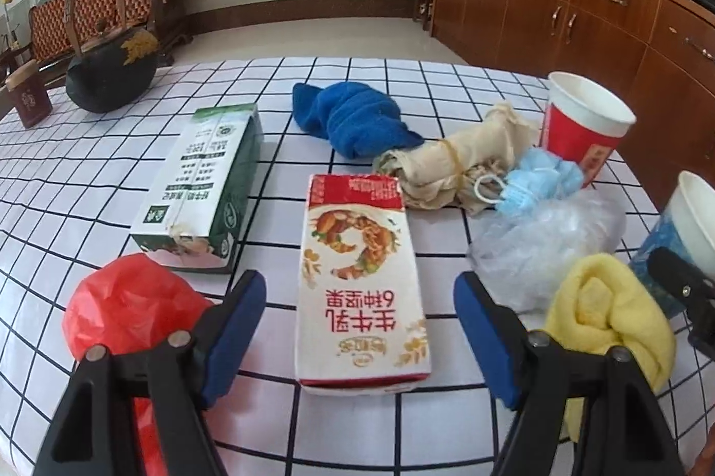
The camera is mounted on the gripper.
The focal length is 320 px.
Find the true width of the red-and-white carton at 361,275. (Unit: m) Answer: 0.050 m.
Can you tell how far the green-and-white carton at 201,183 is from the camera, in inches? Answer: 6.5 in.
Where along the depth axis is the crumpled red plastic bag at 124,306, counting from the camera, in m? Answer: 0.093 m.
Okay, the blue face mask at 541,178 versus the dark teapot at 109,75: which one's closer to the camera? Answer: The blue face mask.
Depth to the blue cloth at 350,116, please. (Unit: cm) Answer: 20.6 cm.
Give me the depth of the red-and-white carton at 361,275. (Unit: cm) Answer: 12.9 cm.
